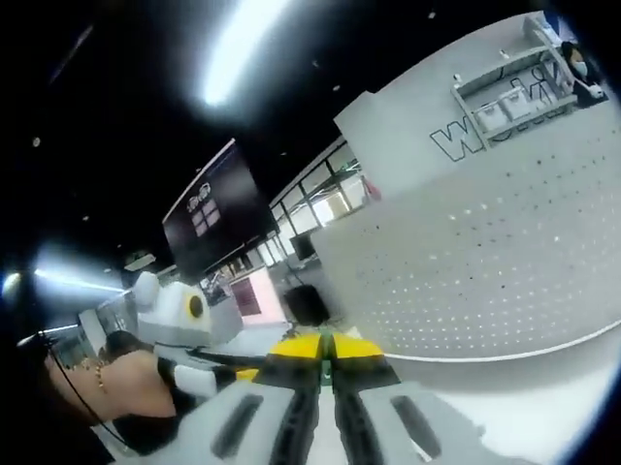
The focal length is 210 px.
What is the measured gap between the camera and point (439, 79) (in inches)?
67.36

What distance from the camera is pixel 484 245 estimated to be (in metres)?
0.22

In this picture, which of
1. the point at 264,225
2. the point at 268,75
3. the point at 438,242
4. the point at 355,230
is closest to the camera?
the point at 438,242

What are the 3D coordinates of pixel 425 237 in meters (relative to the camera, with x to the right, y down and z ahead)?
(0.157, 0.000, 0.290)

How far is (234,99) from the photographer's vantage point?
1.74 m

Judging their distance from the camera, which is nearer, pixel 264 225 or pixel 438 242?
pixel 438 242

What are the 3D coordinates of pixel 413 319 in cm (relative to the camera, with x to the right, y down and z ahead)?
(18.0, 16.2, 35.9)

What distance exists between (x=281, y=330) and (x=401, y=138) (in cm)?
268.2

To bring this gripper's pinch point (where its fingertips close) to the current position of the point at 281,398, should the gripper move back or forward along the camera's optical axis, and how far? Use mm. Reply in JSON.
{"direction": "back", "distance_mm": 79}

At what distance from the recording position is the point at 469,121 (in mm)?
1718

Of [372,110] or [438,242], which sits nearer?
[438,242]

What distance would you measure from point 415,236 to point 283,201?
5.76 meters

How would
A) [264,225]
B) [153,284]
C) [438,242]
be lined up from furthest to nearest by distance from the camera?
1. [264,225]
2. [438,242]
3. [153,284]

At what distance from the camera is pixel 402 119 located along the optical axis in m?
2.29

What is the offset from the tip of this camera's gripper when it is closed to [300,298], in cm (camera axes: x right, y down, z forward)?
(-31.6, 75.8, 252.0)

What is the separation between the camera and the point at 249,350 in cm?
63.6

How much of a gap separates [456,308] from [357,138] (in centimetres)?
296.2

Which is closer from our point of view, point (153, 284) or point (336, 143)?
point (153, 284)

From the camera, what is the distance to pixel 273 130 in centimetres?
267.6

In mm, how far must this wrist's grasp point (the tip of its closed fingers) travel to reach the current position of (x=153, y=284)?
175

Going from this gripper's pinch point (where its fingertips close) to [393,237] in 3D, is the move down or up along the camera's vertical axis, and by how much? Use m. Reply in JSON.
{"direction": "up", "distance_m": 0.056}

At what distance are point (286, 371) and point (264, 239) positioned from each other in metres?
0.57

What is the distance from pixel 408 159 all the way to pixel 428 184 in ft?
8.49

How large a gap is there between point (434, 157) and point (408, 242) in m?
2.53

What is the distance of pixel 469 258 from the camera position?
0.810 ft

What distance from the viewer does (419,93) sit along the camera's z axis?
1987 mm

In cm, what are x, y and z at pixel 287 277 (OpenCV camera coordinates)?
(-60.4, 67.6, 342.9)
